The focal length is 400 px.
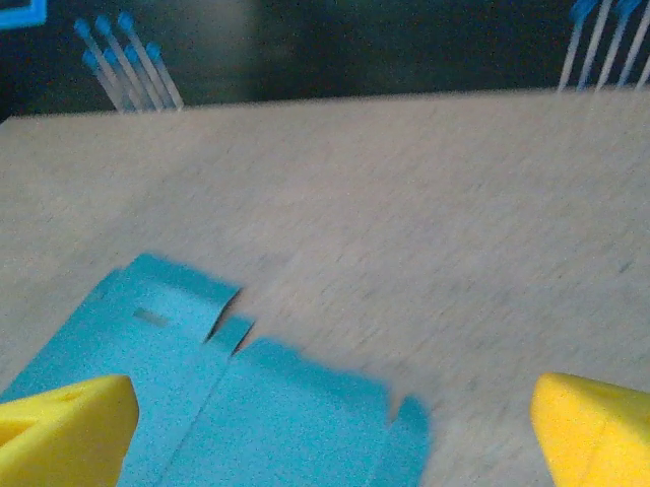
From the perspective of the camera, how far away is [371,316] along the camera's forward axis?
1.024 ft

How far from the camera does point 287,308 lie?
1.088 feet

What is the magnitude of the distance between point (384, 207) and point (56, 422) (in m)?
0.337

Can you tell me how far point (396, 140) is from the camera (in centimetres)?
44.1

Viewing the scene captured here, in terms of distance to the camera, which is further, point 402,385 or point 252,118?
point 252,118

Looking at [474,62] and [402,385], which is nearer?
[402,385]

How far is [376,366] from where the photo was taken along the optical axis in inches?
11.26

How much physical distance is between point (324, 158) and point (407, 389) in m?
0.269

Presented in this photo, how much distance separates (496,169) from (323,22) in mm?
253

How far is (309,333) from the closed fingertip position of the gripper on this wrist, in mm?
224

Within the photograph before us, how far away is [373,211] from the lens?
0.381 m

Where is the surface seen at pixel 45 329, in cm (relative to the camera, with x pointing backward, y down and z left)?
(-37.2, 7.7, 26.6)

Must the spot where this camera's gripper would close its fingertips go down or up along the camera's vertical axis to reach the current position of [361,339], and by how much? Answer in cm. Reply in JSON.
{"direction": "down", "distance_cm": 3.5}

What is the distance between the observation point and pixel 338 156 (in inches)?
17.46

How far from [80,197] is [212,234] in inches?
8.76

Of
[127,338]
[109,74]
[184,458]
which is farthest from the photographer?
[109,74]

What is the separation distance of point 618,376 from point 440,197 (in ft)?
0.644

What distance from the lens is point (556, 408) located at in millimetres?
84

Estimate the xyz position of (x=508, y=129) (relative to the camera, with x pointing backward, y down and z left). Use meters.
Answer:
(-0.415, -0.124, -0.191)

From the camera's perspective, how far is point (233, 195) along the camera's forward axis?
43.9 cm

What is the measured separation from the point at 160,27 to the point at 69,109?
0.267 meters

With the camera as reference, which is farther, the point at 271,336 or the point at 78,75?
the point at 78,75

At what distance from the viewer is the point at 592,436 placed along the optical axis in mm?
73

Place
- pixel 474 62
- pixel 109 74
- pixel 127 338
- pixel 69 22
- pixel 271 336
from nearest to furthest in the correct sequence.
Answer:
pixel 271 336
pixel 127 338
pixel 474 62
pixel 69 22
pixel 109 74

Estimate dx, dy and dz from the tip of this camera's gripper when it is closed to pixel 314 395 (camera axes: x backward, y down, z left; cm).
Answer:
(-18.7, 7.0, 1.0)

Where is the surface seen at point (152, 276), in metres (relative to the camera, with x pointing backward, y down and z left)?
(-0.375, 0.027, 0.164)

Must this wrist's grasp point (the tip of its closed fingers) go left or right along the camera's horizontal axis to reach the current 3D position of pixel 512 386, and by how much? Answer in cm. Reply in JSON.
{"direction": "right", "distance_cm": 12.1}
